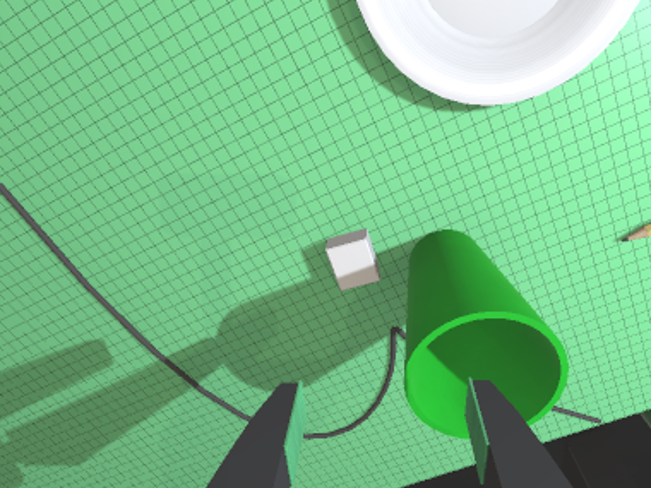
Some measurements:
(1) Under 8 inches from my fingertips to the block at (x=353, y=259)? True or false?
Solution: True
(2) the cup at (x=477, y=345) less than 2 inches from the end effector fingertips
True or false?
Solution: False
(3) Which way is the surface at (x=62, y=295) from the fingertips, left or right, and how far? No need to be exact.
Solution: 8 inches left
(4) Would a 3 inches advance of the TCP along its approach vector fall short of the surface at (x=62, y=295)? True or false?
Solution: True
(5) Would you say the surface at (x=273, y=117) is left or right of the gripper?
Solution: Left
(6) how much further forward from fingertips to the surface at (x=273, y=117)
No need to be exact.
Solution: Around 5 inches
